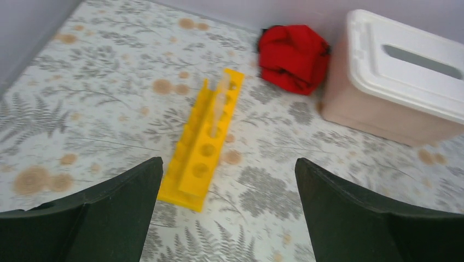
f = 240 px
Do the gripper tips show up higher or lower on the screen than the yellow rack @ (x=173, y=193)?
higher

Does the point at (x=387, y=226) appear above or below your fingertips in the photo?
below

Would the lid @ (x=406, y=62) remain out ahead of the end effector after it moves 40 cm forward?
no

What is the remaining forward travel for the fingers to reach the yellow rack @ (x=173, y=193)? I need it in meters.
0.084 m

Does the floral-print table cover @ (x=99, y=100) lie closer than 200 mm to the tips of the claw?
no

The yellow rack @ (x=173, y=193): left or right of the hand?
left

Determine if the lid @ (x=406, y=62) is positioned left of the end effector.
no

